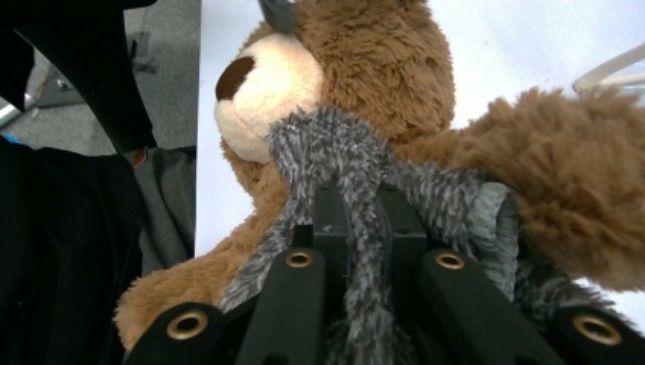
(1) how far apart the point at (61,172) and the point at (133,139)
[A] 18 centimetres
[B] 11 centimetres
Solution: [A] 18 centimetres
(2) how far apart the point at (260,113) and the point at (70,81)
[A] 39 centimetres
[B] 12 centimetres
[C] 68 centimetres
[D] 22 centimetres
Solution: [A] 39 centimetres
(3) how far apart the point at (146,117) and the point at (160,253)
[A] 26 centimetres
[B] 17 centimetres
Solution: [A] 26 centimetres
